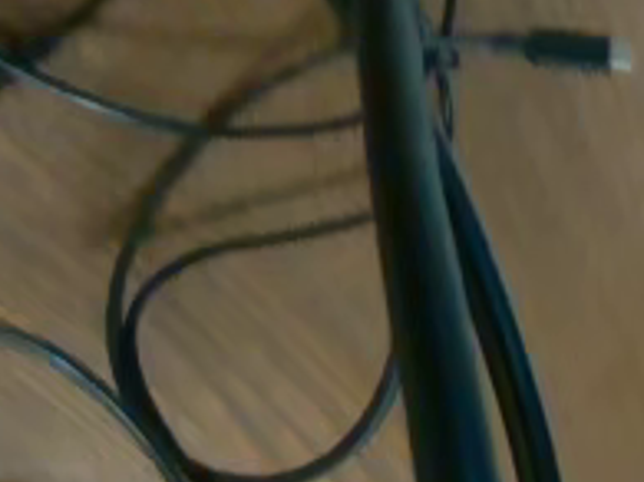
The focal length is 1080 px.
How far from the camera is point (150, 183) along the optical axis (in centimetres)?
29.8

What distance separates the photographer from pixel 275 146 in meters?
0.32

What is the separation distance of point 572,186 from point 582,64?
4.9 cm

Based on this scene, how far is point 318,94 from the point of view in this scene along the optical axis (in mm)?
317

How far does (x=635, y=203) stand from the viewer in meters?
0.42

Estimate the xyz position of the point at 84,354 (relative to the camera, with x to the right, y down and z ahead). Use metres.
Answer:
(-0.059, 0.030, 0.304)

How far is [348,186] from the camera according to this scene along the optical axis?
33.4cm

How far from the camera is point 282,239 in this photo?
0.33 m

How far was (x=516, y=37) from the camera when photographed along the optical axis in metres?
0.35

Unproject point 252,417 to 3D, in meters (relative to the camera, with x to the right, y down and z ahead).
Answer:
(-0.019, 0.054, 0.343)

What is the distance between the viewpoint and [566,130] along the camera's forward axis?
38.2 cm

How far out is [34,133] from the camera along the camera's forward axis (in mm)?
277

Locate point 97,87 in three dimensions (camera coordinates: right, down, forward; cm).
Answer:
(-5.2, -3.8, 28.2)

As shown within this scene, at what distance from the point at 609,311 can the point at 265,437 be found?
6.29 inches
